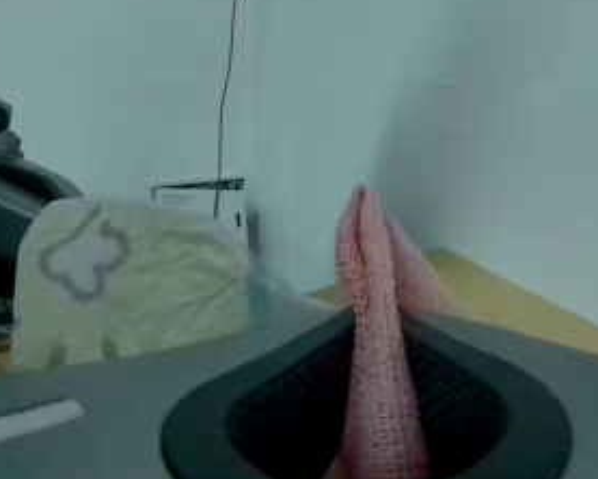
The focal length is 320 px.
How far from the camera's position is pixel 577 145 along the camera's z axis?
0.824 feet

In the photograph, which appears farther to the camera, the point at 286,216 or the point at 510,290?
the point at 286,216

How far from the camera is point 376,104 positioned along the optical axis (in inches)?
21.36

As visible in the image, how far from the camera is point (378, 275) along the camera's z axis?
0.340ft

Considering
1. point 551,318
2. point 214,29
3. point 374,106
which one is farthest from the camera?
point 214,29

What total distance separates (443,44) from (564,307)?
1.291 feet

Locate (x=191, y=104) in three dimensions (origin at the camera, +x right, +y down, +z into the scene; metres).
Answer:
(-0.347, -0.397, 0.949)

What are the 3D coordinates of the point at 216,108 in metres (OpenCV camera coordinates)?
(-0.272, -0.398, 0.981)

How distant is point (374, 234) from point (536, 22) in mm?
352

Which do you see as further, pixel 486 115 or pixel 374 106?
pixel 374 106

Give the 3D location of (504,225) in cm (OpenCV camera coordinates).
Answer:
(26.2, -0.7, 37.1)

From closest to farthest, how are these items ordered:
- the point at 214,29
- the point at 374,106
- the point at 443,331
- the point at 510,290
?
the point at 443,331
the point at 510,290
the point at 374,106
the point at 214,29

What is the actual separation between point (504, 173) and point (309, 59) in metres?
0.577

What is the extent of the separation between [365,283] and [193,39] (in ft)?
3.357

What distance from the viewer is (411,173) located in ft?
1.668

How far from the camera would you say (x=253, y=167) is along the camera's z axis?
1103mm

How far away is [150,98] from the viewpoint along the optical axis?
901 millimetres

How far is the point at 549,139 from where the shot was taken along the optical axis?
279mm

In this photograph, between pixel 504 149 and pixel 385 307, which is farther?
pixel 504 149

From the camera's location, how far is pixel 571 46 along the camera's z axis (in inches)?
8.60

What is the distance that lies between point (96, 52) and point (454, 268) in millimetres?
1045

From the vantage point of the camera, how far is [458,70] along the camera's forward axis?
36.4cm

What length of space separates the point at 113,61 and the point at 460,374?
1.082m
